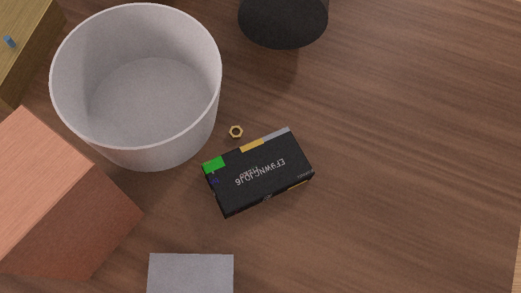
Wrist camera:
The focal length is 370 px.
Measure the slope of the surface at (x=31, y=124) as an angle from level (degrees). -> Approx. 0°
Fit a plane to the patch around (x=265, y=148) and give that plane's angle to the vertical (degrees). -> Approx. 90°
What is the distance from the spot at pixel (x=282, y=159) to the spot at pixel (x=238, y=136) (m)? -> Approx. 0.04 meters
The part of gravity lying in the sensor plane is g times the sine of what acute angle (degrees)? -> Approx. 23°
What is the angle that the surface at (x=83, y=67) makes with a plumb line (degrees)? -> Approx. 5°
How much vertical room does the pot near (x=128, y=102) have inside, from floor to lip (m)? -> Approx. 0.05 meters
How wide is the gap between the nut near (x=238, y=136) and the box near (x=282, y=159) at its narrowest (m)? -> Approx. 0.01 meters
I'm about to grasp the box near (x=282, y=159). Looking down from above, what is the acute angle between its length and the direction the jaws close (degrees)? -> Approx. 25°
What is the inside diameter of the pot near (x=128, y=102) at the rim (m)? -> Approx. 0.11 meters
